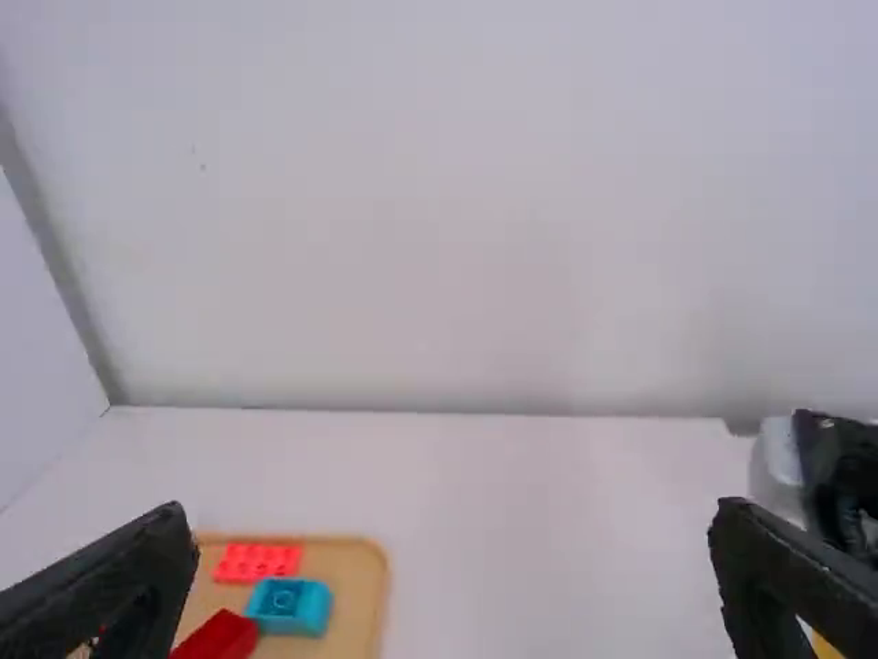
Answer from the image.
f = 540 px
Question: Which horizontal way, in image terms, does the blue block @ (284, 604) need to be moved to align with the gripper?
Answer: Right.

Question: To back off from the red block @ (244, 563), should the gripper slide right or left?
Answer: Right.

